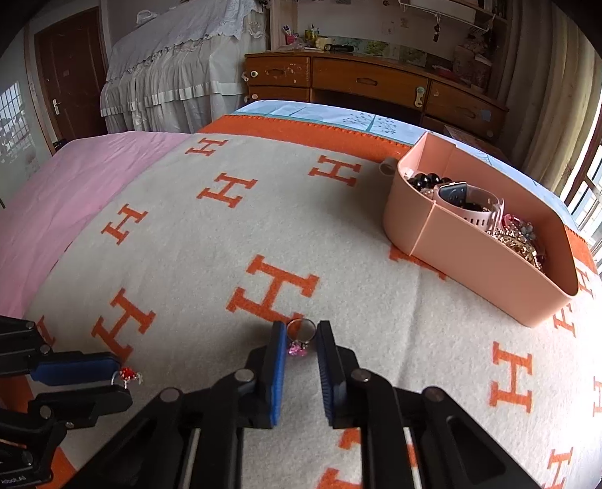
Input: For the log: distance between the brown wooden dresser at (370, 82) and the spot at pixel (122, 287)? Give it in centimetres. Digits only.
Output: 103.5
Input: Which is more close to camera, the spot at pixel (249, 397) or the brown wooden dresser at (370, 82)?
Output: spot at pixel (249, 397)
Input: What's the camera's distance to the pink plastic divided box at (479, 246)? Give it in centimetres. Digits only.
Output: 11.9
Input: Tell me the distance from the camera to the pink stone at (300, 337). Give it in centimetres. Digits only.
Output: 12.1
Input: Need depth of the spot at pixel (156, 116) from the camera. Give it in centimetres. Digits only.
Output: 117.3
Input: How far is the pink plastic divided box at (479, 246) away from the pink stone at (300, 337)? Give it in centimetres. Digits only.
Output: 11.9
